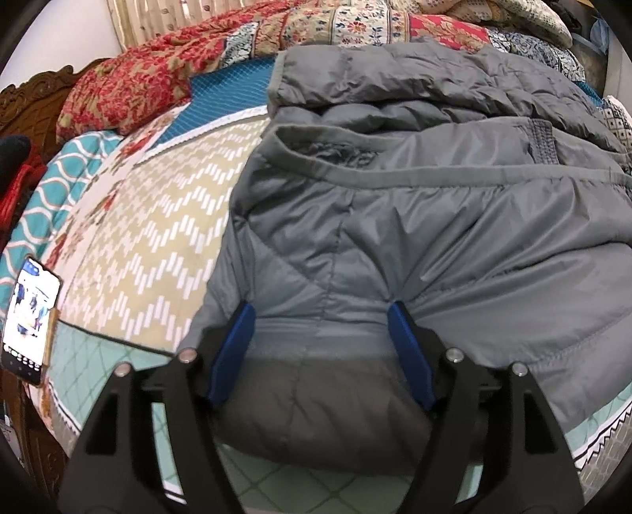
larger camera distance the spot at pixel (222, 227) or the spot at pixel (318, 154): spot at pixel (222, 227)
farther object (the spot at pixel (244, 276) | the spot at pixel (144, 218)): spot at pixel (144, 218)
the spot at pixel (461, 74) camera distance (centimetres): 15.7
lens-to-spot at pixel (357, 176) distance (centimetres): 11.4
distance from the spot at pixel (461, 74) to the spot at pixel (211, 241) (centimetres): 26.3
